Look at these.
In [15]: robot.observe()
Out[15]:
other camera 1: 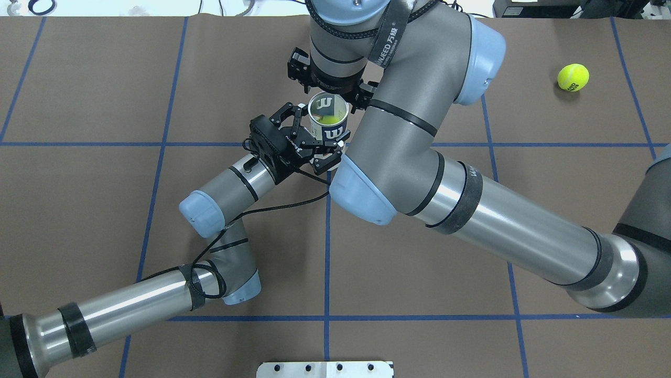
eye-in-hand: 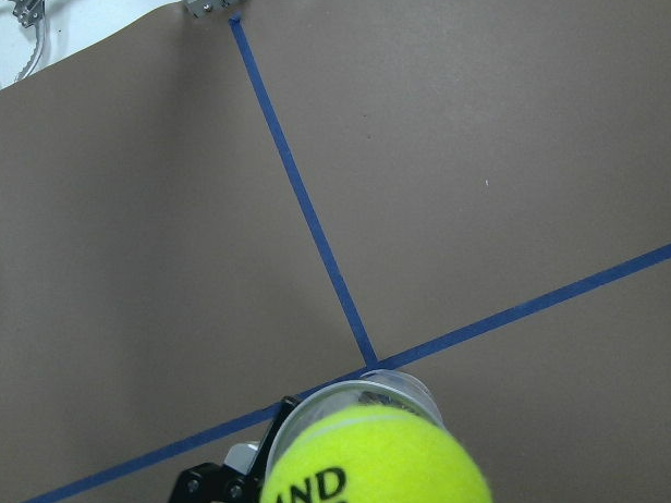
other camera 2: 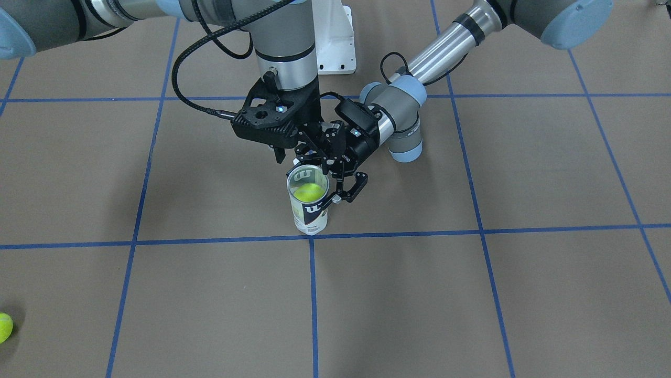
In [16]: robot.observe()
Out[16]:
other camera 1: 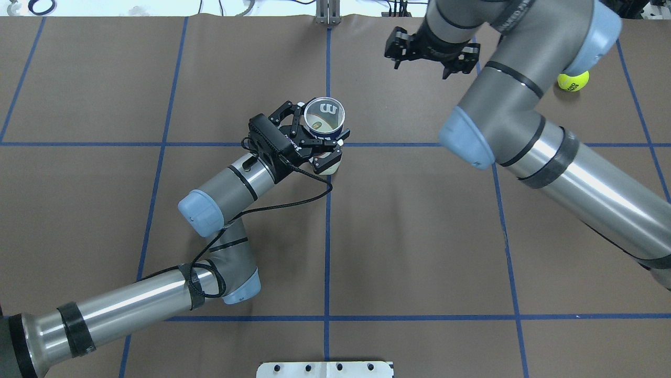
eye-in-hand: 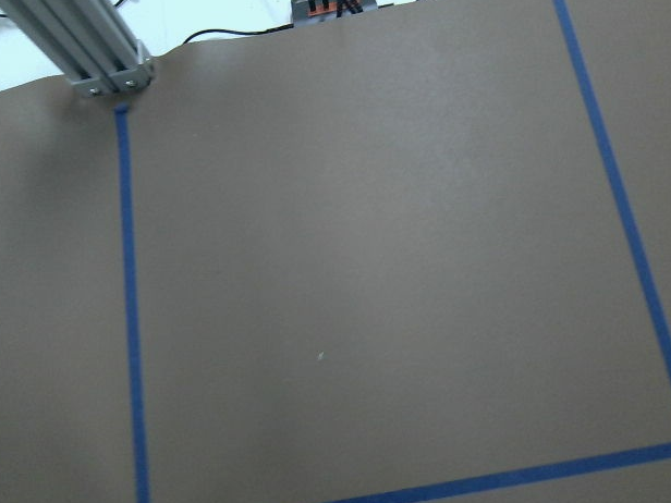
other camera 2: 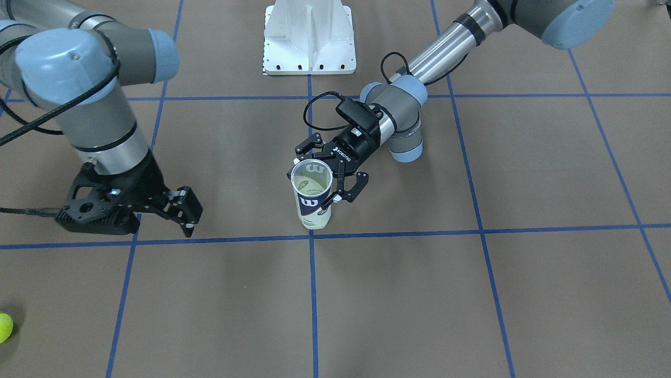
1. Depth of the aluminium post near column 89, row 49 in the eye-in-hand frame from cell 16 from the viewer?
It's 40.2 cm away.
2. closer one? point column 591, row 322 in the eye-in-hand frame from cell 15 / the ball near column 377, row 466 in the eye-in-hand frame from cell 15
Looks like the ball near column 377, row 466 in the eye-in-hand frame from cell 15.
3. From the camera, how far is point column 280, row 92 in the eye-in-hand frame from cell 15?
Somewhere near 46.2 cm.
